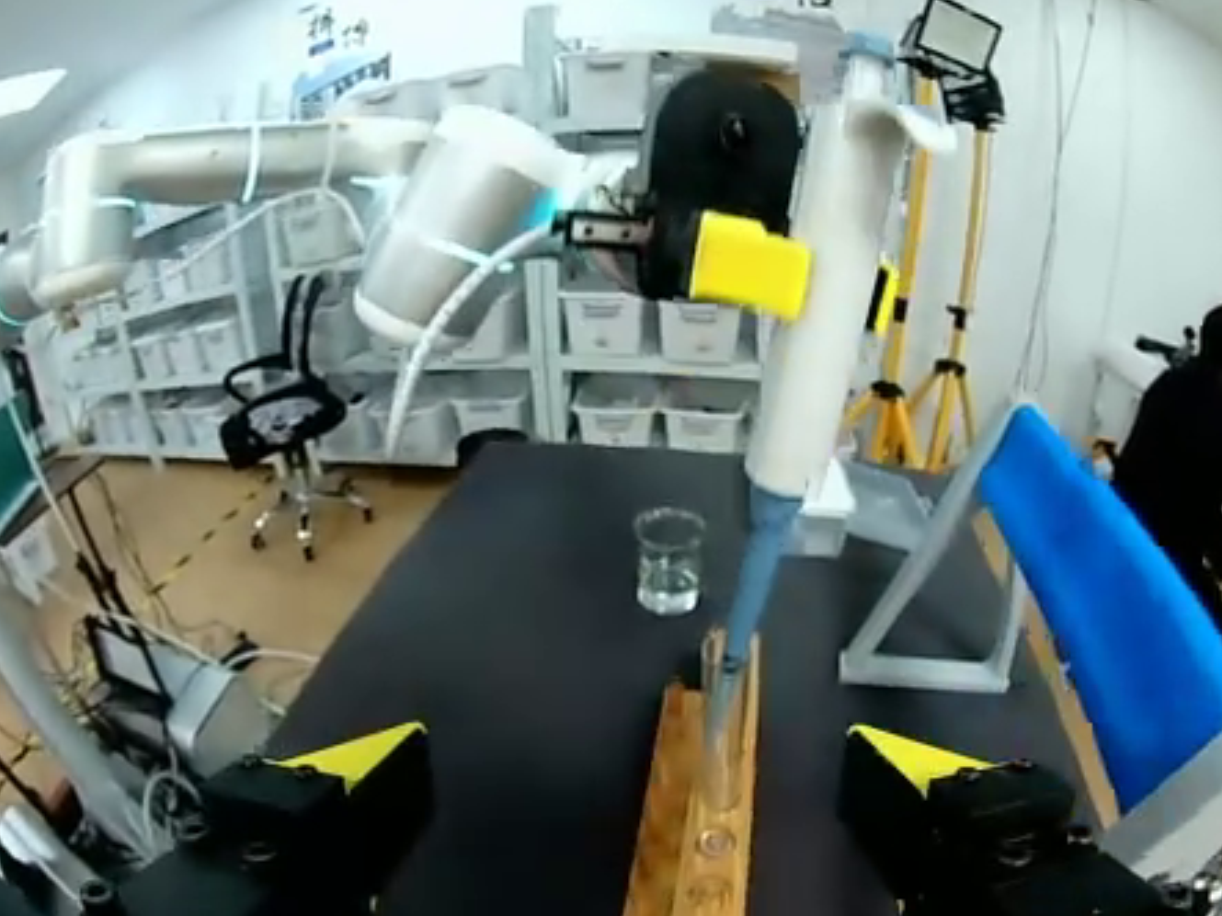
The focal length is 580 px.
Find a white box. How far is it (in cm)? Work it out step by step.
Pixel: (602, 318)
Edge pixels: (566, 322), (644, 322)
Apparent span = 644 − 566 = 78 px
Actual span ≈ 26.3 cm
Distance from the camera = focal length × actual span ÷ apparent span = 580 × 26.3 ÷ 78 = 195.6 cm
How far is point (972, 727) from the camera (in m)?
0.415
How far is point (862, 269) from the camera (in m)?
0.139
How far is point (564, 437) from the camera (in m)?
2.156
